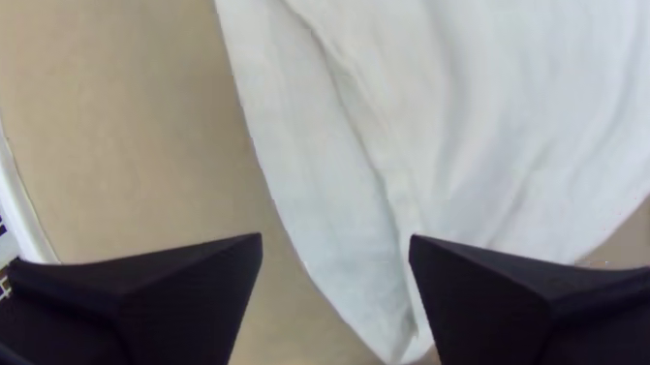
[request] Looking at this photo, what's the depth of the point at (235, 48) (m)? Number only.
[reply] 0.165
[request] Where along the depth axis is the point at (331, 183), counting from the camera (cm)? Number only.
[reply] 19.5
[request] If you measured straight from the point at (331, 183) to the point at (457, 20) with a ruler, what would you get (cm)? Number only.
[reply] 12.4
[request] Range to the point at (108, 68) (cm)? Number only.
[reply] 15.8
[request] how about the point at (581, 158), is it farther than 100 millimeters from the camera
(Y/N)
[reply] Y
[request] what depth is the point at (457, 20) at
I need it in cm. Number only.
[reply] 17.0
